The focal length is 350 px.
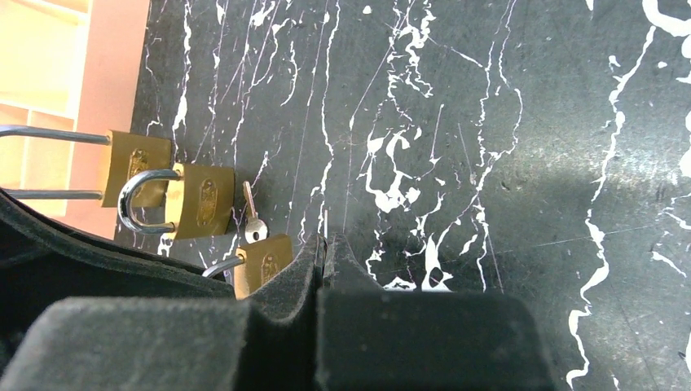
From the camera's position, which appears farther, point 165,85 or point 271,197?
point 165,85

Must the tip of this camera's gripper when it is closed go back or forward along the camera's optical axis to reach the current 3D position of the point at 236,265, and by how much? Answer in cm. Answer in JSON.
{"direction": "forward", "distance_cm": 2.5}

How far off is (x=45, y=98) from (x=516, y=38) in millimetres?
369

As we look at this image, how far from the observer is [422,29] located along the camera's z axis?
17.5cm

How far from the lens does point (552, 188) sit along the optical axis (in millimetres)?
146

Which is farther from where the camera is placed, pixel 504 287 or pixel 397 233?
pixel 397 233

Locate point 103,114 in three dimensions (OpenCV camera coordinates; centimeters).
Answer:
(-20.5, -7.2, 29.6)

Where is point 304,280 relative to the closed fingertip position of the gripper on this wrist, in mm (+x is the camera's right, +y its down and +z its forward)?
(-3, 3, -58)

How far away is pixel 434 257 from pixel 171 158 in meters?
0.224

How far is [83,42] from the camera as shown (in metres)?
0.273

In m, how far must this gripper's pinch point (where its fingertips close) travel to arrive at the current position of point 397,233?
0.047

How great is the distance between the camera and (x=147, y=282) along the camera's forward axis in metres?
0.128

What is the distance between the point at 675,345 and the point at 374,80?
16.8cm

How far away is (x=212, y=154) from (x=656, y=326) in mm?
260

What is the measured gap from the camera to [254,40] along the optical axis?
23.5 centimetres

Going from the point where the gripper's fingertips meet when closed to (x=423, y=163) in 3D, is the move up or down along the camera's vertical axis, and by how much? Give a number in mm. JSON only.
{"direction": "up", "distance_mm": 35}

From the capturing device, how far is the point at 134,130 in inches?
12.31

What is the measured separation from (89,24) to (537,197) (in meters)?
0.335

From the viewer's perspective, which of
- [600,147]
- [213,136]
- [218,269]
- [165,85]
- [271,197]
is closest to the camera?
[600,147]

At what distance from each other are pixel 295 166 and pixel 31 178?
9.45 inches

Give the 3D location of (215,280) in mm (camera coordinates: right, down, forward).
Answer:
(-60, 37, 162)

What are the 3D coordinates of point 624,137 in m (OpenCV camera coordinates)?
(0.106, -0.024, 0.133)

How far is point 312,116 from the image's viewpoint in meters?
0.210

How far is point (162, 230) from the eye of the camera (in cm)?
21.2

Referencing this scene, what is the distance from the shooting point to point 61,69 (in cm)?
31.0

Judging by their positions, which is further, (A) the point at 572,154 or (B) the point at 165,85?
(B) the point at 165,85

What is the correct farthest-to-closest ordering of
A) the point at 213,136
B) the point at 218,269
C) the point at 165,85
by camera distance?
1. the point at 165,85
2. the point at 213,136
3. the point at 218,269
